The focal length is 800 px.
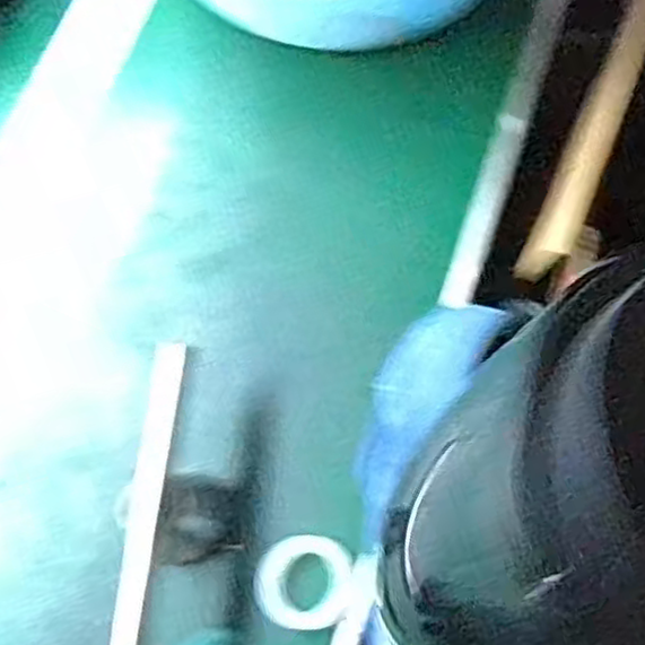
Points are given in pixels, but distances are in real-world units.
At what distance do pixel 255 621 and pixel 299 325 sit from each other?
0.674ft

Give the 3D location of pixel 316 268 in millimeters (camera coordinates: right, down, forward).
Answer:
(-1, -42, 628)

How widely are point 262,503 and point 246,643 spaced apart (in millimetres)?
91

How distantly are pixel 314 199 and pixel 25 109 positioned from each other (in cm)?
23.7

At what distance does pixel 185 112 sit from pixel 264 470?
11.68 inches

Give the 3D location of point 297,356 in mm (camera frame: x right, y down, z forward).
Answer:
(-15, 25, 597)

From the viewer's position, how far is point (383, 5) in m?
0.623

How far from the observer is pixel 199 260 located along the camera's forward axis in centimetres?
63.7

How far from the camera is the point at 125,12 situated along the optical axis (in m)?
0.656

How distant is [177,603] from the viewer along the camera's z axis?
1.645 ft

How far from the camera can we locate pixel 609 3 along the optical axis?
730 millimetres

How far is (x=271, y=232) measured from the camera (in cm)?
63.9

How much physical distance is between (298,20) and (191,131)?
0.402ft

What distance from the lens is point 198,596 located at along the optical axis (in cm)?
51.1

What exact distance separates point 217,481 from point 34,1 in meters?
0.466

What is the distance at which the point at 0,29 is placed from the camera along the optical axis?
73.8cm

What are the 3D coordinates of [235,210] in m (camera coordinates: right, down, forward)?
(-0.064, -0.088, 0.647)

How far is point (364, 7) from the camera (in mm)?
627
